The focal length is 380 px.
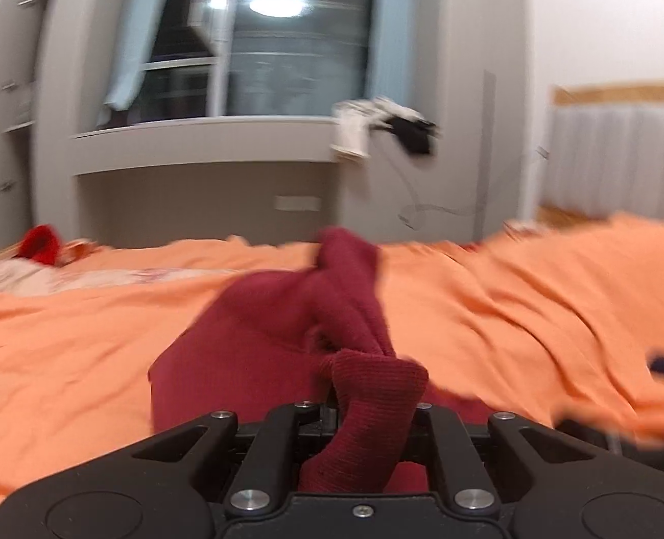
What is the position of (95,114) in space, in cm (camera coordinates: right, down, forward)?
(-123.9, -82.2, 158.2)

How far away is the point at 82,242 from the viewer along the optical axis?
3.512ft

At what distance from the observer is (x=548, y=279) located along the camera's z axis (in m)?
0.493

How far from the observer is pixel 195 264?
1.025 meters

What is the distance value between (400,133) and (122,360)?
5.142 feet

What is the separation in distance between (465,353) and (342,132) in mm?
1402

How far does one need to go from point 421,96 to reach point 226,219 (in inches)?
50.69

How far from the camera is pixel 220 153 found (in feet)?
5.224

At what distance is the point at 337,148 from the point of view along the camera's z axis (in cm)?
159.8

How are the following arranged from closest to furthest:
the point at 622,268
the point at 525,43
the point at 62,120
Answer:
the point at 622,268, the point at 62,120, the point at 525,43

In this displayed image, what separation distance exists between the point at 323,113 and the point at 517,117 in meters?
1.207

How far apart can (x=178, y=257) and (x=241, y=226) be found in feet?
3.767

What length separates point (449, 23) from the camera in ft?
5.024

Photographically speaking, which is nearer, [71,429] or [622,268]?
[71,429]

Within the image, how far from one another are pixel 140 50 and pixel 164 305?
188.9 centimetres

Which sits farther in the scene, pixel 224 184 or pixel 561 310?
pixel 224 184

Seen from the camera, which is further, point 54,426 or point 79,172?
point 79,172

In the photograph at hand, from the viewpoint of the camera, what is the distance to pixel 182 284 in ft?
1.817

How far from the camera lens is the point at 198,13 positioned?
147.4 centimetres

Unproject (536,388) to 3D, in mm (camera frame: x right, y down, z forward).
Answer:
(207, 120, 334)

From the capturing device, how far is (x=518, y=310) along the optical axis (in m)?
0.439

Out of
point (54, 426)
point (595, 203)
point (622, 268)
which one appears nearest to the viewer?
point (54, 426)

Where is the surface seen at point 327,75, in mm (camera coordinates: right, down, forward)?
(-51, -1271, 2275)
